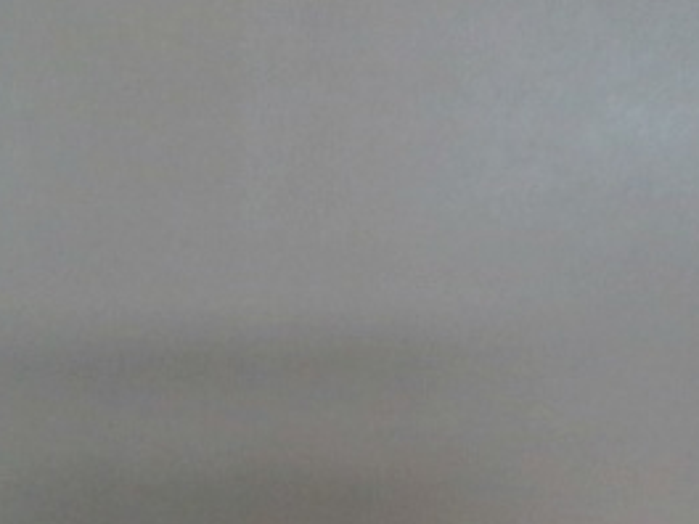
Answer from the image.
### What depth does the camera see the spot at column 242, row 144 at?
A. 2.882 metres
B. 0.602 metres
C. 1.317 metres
B

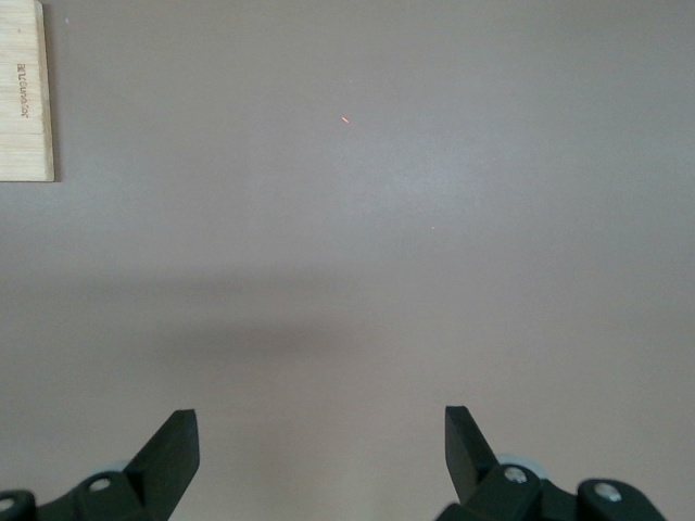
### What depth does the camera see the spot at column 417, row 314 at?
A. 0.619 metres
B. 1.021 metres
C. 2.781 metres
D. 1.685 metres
A

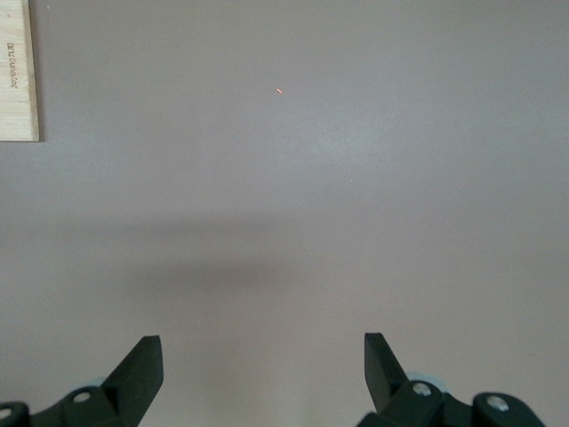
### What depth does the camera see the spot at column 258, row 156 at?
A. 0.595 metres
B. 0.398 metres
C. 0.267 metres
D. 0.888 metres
A

